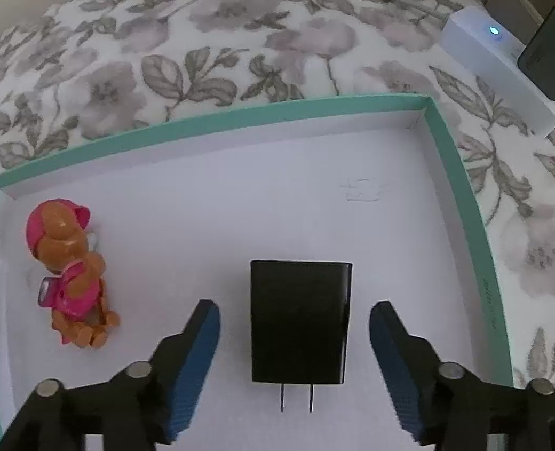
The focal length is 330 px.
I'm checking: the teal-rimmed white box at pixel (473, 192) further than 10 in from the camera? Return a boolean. false
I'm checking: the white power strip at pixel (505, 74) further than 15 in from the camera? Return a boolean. false
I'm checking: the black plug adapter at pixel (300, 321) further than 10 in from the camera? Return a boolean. false
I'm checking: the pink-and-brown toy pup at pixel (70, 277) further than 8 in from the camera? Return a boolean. false
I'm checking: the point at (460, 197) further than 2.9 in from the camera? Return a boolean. true
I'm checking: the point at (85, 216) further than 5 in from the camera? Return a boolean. true
